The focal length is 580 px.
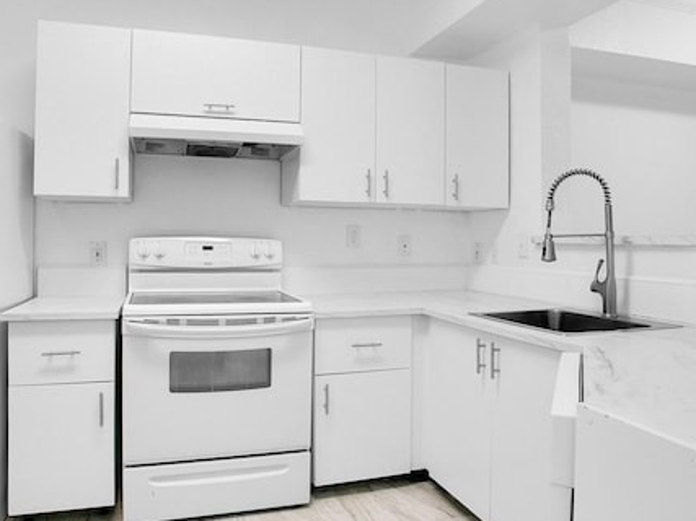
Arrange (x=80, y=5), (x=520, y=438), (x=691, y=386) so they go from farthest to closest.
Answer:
(x=80, y=5), (x=520, y=438), (x=691, y=386)

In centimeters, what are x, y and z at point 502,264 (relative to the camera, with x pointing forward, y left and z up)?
(294, -78, -2)

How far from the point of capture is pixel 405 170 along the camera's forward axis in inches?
109

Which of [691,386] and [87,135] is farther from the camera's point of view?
[87,135]

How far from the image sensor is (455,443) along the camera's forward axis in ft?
7.47

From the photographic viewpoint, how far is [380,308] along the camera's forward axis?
246 centimetres

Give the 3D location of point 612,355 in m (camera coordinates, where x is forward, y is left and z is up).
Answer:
(1.28, -0.58, -0.21)

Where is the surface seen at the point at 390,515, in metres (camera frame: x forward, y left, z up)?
(2.26, -0.16, -0.98)

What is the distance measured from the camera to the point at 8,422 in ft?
6.82

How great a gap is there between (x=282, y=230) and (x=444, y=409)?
1.19 metres

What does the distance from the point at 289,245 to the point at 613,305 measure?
1528 millimetres

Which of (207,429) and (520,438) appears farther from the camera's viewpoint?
(207,429)

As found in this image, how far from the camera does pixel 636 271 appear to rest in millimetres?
2153

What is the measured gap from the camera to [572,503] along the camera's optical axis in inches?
34.5

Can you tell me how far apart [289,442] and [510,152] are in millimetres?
1711

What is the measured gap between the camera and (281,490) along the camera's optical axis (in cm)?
229

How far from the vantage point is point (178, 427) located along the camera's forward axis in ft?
7.17

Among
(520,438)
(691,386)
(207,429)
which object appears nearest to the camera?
(691,386)

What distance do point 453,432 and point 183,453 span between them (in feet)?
3.39

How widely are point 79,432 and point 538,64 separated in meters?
2.46

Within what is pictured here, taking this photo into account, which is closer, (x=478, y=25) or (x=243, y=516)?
(x=243, y=516)

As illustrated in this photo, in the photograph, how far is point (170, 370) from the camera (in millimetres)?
2180

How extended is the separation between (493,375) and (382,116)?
132 centimetres
